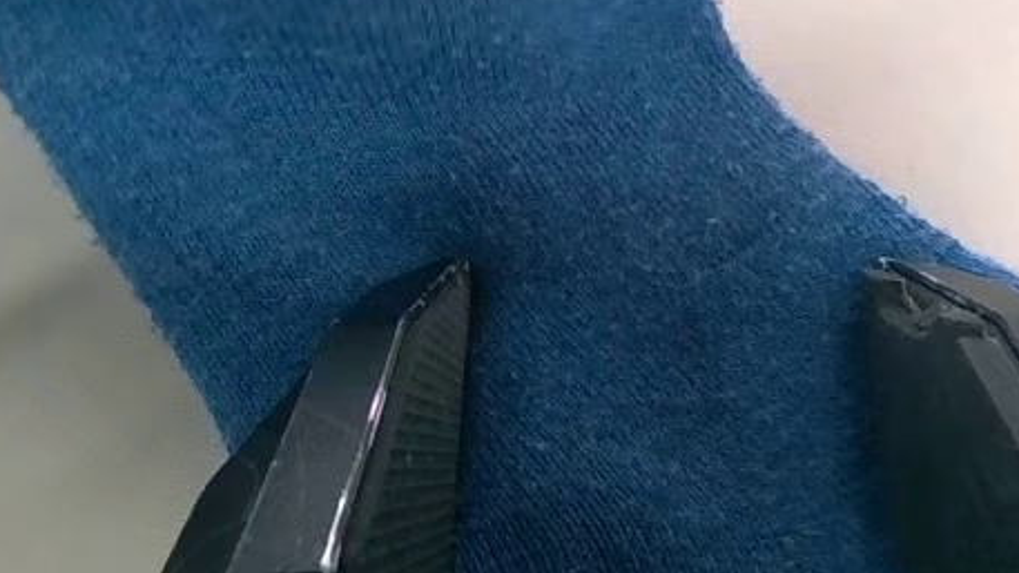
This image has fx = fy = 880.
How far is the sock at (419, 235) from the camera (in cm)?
9.7
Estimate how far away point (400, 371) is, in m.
0.07
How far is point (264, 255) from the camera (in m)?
0.09
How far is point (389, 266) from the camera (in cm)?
9.3
